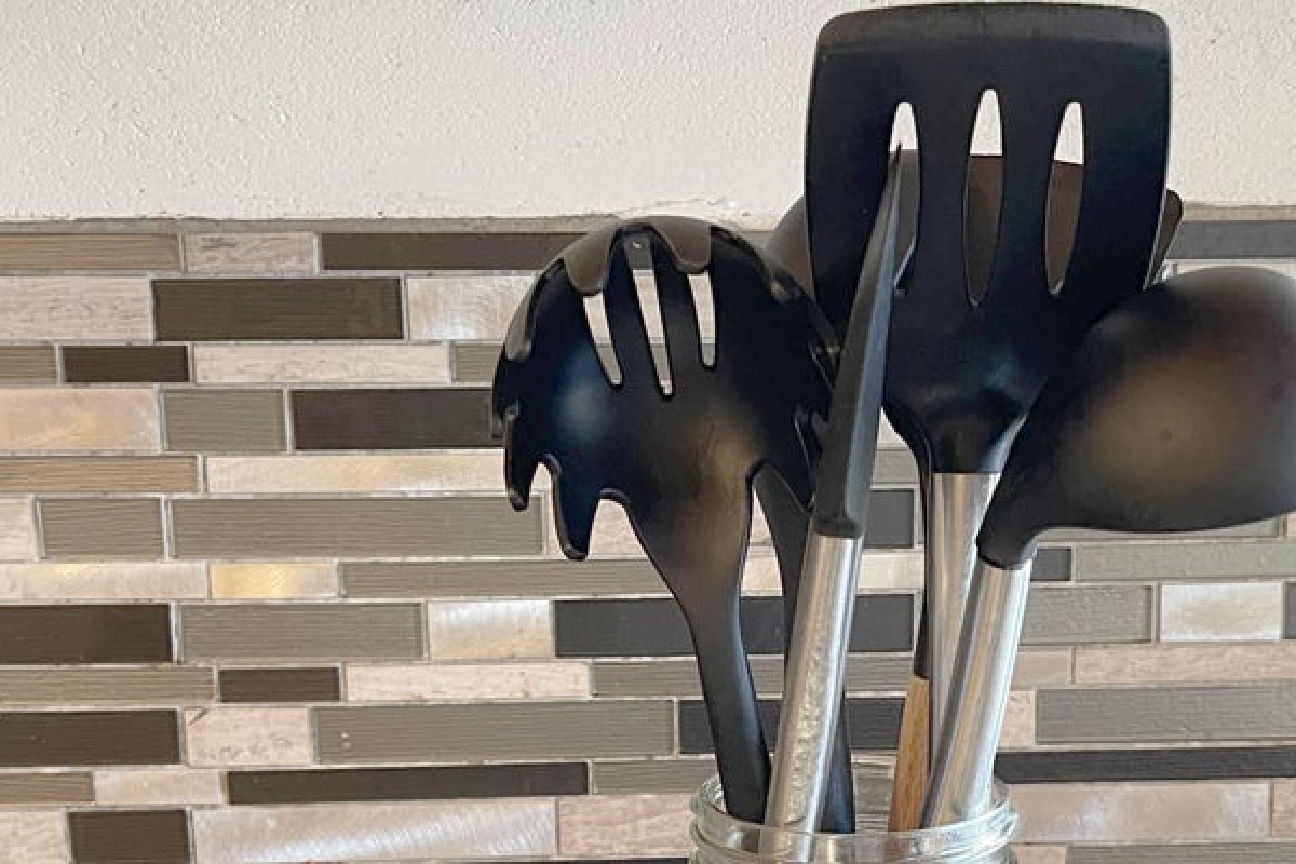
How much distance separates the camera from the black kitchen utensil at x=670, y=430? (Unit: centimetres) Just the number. 54.0
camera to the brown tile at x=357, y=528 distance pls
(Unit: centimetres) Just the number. 67.1
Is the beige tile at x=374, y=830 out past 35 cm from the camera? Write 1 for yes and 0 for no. 1
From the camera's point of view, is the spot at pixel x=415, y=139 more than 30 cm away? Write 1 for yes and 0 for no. 1
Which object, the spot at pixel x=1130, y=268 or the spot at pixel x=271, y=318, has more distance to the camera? spot at pixel x=271, y=318
